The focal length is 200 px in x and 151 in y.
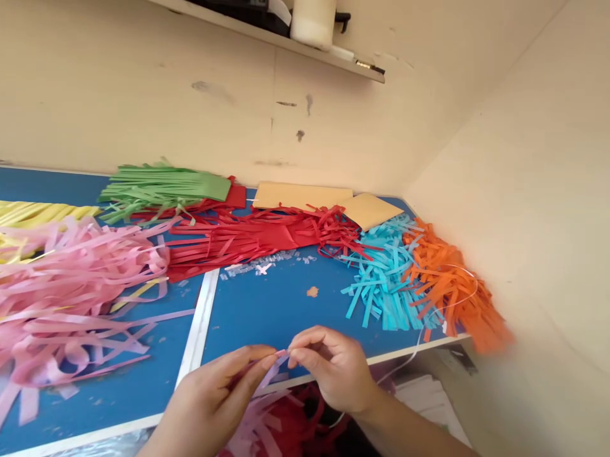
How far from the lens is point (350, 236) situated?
486 millimetres

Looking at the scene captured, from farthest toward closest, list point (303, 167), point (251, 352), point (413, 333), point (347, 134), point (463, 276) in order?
point (303, 167) → point (347, 134) → point (463, 276) → point (413, 333) → point (251, 352)

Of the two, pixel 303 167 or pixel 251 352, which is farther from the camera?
pixel 303 167

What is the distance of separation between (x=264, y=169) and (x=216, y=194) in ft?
0.530

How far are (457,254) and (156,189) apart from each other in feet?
2.517

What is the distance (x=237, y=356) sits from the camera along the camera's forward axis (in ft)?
0.702

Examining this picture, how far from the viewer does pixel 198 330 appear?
0.338 m

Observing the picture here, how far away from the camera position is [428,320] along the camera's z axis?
365mm

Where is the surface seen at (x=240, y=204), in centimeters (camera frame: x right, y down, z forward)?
(-16.0, -8.6, 57.4)

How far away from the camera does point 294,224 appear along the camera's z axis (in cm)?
54.0

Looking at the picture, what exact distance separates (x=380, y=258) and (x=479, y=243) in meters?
0.369

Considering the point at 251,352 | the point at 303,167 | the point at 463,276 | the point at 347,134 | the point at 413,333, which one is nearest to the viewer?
the point at 251,352

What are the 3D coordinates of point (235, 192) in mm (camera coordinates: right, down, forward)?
(-181, -134, 601)

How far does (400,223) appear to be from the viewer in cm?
54.1

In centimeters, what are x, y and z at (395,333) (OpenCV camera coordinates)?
(16.8, 26.1, 34.6)

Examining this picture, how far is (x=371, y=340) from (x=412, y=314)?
4.36 inches

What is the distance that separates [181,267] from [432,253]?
0.531 m

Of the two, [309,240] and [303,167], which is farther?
[303,167]

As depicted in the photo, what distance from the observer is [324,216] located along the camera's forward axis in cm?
51.4

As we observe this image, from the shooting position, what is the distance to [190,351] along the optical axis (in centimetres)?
31.8

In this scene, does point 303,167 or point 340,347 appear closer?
point 340,347

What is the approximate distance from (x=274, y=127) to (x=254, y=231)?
0.327m

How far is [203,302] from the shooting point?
0.370 metres
